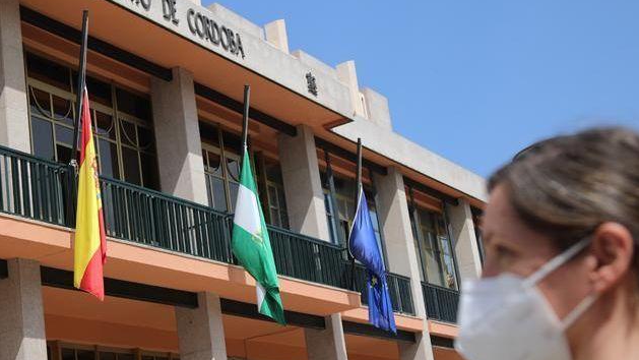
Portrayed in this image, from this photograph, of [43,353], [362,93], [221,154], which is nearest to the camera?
[43,353]

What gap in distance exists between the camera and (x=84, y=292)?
16.4 meters

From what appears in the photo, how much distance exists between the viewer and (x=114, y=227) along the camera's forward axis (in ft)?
52.5

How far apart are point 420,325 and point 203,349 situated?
8.49 m

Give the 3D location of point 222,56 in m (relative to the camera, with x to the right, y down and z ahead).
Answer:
(-1.71, -2.19, 18.78)

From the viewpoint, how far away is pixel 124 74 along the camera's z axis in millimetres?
18953

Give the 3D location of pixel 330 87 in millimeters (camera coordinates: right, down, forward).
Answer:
(229, -1940, 22489)

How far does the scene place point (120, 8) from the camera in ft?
53.8

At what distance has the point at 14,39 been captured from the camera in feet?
50.3

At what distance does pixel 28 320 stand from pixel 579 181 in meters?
13.5

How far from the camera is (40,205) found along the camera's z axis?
47.8 ft

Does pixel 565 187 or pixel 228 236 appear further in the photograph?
pixel 228 236

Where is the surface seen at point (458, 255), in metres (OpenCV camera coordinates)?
(3.89, 2.12, 29.89)

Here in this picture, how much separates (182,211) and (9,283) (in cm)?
411

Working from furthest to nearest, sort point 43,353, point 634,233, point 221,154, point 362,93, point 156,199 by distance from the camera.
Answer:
point 362,93
point 221,154
point 156,199
point 43,353
point 634,233

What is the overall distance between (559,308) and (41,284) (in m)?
14.0

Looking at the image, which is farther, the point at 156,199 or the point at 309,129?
the point at 309,129

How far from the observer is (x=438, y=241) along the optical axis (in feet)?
100

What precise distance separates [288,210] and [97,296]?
9.52 metres

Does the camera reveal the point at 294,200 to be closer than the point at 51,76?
No

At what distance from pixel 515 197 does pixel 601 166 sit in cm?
13

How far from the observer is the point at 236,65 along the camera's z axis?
19229 mm

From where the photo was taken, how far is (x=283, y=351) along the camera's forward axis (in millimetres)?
24191
